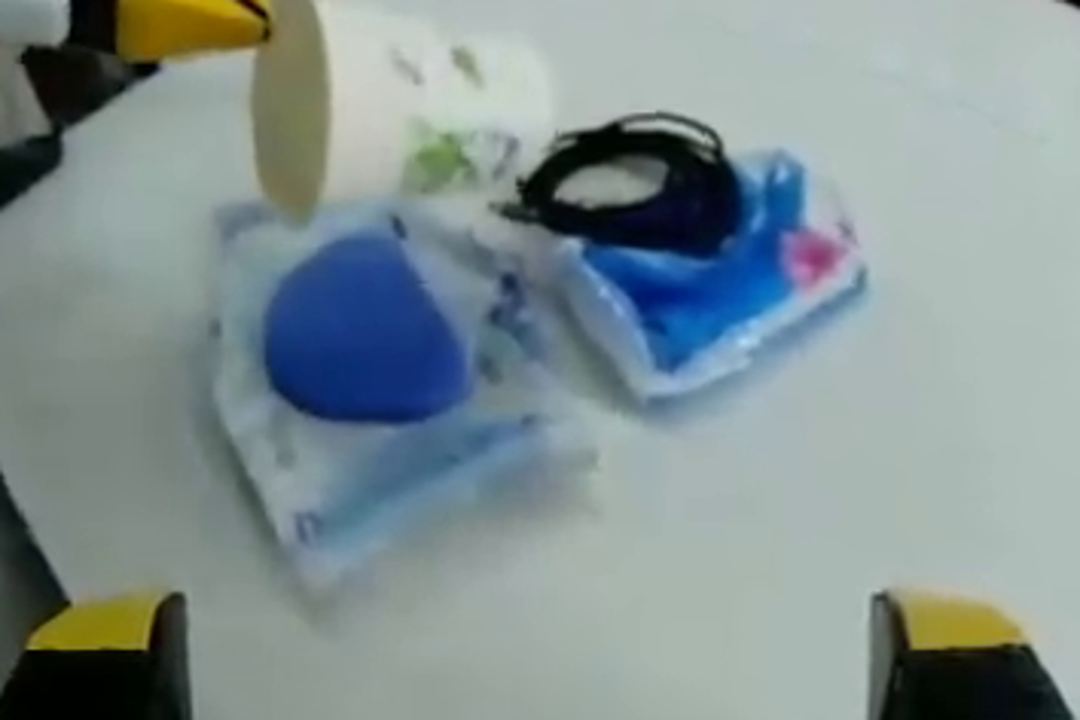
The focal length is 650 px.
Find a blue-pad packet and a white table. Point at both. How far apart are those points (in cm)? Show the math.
Blue-pad packet: pixel (364, 373), depth ≈ 23.8 cm
White table: pixel (999, 303), depth ≈ 25.1 cm
Difference across the image ≈ 29.0 cm
Depth difference = 25.1 - 23.8 = 1.3 cm
Distance = sqrt(difference across the image^2 + depth difference^2) = sqrt(29.0^2 + 1.3^2) = 29.0 cm
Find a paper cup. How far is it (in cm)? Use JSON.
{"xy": [379, 120], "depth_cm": 15.7}
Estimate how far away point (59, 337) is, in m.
0.284
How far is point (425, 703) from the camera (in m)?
0.164
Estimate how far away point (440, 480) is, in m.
0.190
